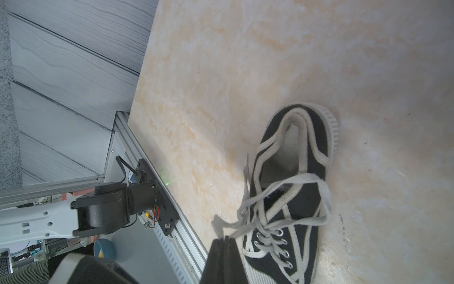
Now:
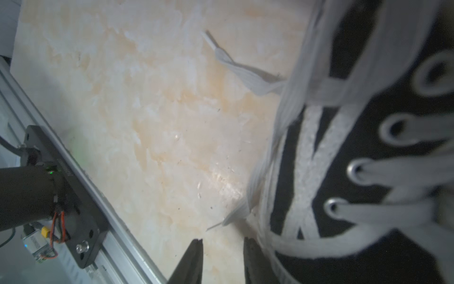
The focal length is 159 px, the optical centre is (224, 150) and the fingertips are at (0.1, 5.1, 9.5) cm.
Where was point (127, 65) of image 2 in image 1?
[190, 143]
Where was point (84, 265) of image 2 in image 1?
[167, 234]
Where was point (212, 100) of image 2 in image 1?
[227, 172]
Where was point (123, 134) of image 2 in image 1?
[187, 175]
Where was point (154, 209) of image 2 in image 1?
[200, 214]
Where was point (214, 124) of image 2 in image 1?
[227, 182]
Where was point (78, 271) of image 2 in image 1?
[163, 236]
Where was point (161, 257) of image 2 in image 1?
[203, 236]
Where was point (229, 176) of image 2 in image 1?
[233, 206]
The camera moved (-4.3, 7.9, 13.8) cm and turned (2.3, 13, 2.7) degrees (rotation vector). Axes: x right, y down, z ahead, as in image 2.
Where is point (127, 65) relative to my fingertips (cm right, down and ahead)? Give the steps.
Same point in image 1: (190, 143)
Lens distortion: small
Corrected for the turn = (190, 143) rotated by (-2.3, -13, -2.7) degrees = (150, 152)
Disparity in y = 152 - 65 = 87 px
Pixels from centre = 152 - 150 = 2 px
Depth = (focal length · move down - pixels from centre · move ahead) / disparity = (159 · 7.9 - 2 · 13.8) / 87 = (1256.1 - 27.6) / 87 = 1228.5 / 87 = 14.1 cm
Right of the camera ≈ -8.6 cm
Down from the camera ≈ -7.0 cm
Offset = (right, down, depth) - fingertips = (-8.6, -7.0, 14.1) - (0.1, 5.1, 9.5) = (-8.7, -12.1, 4.6) cm
If I closed now, would that point be between the fingertips? no
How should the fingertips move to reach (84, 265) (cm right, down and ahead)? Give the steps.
Same point in image 1: (167, 234)
Lens distortion: small
Corrected for the turn = (167, 234) rotated by (-2.3, -13, -2.7) degrees = (125, 257)
Disparity in x = 125 - 84 = 41 px
Pixels from centre = 125 - 224 = -99 px
Depth = (focal length · move right - pixels from centre · move ahead) / disparity = (159 · (-4.3) - (-99) · 13.8) / 41 = (-683.7 - (-1366.2)) / 41 = 682.5 / 41 = 16.6 cm
Right of the camera ≈ -14.6 cm
Down from the camera ≈ 11.2 cm
Offset = (right, down, depth) - fingertips = (-14.6, 11.2, 16.6) - (0.1, 5.1, 9.5) = (-14.7, 6.1, 7.1) cm
If I closed now, would that point be between the fingertips? no
